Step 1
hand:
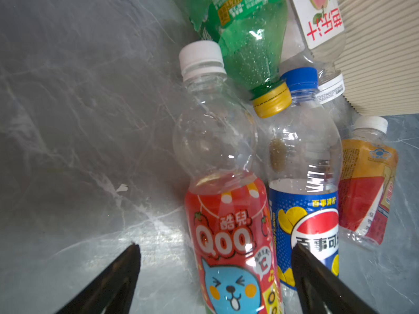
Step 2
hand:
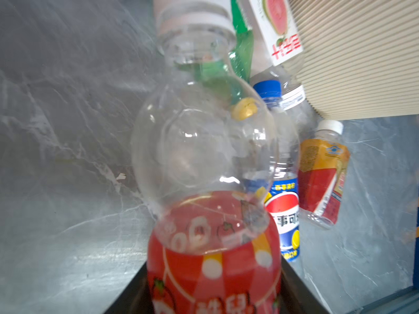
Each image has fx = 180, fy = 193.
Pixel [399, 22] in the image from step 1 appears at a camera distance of 0.135 metres.
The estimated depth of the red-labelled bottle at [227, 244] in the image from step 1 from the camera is 0.108 metres.
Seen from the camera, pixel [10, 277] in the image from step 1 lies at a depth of 0.120 metres.
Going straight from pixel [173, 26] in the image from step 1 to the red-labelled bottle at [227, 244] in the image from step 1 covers 0.161 metres.
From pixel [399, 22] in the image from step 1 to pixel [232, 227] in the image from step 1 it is 0.202 metres.
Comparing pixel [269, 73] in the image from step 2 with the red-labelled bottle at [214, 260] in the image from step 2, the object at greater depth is pixel [269, 73] in the image from step 2.
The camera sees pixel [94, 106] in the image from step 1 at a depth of 0.130 metres.
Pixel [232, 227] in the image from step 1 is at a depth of 0.106 metres.
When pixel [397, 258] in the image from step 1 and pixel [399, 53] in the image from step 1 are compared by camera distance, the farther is pixel [397, 258] in the image from step 1.
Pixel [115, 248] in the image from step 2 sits 0.166 metres from the camera.
